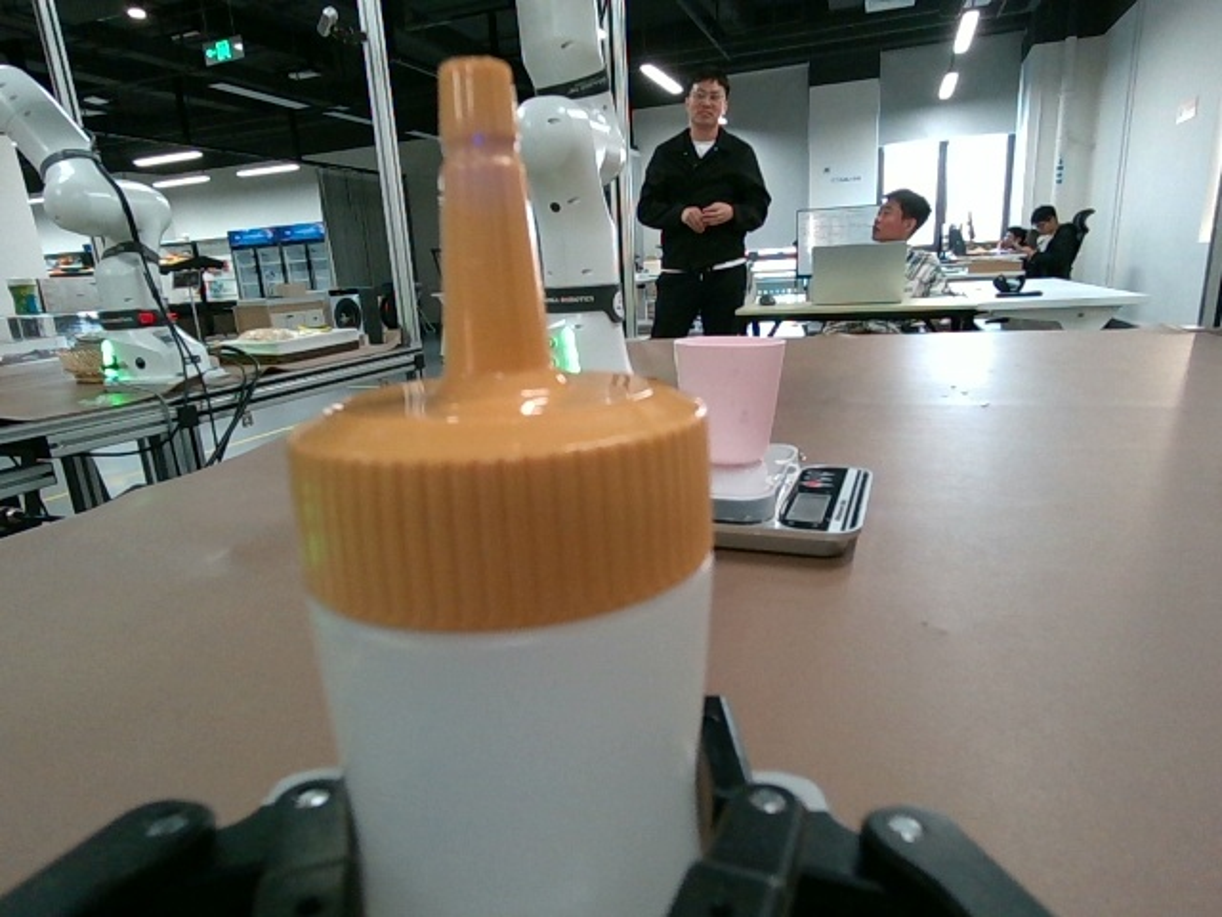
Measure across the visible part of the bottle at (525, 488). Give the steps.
Actual size ≈ 5.3 cm
Edges: (294, 499), (706, 480)
Size in pixels = √((706 − 294)² + (499 − 480)²) = 412 px
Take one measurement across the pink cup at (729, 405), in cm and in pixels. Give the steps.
Actual size ≈ 8.8 cm
Edges: (729, 337), (729, 465)
Size in pixels = 465 − 337 = 128 px
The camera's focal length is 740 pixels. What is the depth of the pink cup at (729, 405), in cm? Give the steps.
Depth = focal length × actual size / size in pixels = 740 × 8.8 / 128 = 50.9 cm
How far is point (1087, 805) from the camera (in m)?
0.238
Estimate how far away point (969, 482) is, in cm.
57.0
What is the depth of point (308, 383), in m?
1.636
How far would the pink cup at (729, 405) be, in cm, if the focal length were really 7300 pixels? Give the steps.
Depth = focal length × actual size / size in pixels = 7300 × 8.8 / 128 = 501.9 cm
